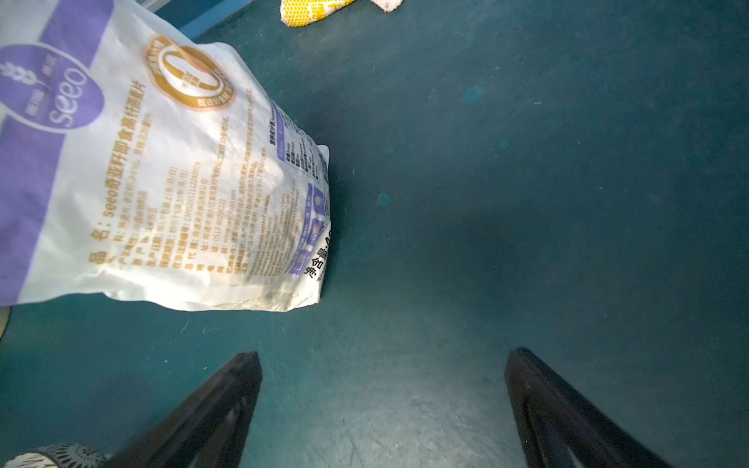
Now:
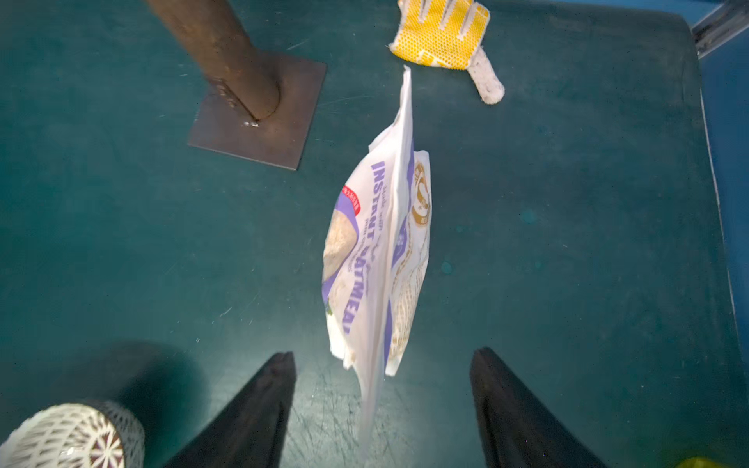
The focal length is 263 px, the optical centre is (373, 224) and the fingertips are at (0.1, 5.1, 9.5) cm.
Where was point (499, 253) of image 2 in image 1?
[446, 154]
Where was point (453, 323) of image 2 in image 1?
[406, 262]
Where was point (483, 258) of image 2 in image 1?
[427, 169]
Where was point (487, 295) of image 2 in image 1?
[443, 210]
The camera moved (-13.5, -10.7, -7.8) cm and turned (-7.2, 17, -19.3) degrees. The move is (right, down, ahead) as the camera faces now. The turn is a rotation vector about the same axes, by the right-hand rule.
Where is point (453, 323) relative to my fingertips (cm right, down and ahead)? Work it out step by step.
Same point in image 1: (406, 262)
Lens distortion: small
Without the rotation = (406, 262) rotated by (7.2, -17, 19.3) degrees = (320, 225)
Shift in x = 320 - 453 = -133 px
Pixels from centre = 320 - 373 = -53 px
Depth = (focal length × move right - pixels from centre × move ahead) / shift = (263 × (-13.5) - (-53) × (-7.8)) / (-133) = (-3550.5 - 413.4) / (-133) = -3963.9 / (-133) = 29.8 cm
Right of the camera ≈ 9.1 cm
Down from the camera ≈ 10.5 cm
Offset = (right, down, depth) - fingertips = (9.1, 10.5, 29.8) - (0.1, 5.1, 9.5) = (9.0, 5.4, 20.3) cm
Between the fingers? no
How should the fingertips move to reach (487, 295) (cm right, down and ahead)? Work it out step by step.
Same point in image 1: (443, 210)
Lens distortion: small
Without the rotation = (443, 210) rotated by (7.2, -17, 19.3) degrees = (371, 189)
Shift in x = 371 - 487 = -116 px
Pixels from centre = 371 - 373 = -2 px
Depth = (focal length × move right - pixels from centre × move ahead) / shift = (263 × (-13.5) - (-2) × (-7.8)) / (-116) = (-3550.5 - 15.6) / (-116) = -3566.1 / (-116) = 30.7 cm
Right of the camera ≈ 13.4 cm
Down from the camera ≈ 7.8 cm
Offset = (right, down, depth) - fingertips = (13.4, 7.8, 30.7) - (0.1, 5.1, 9.5) = (13.3, 2.7, 21.2) cm
Between the fingers? no
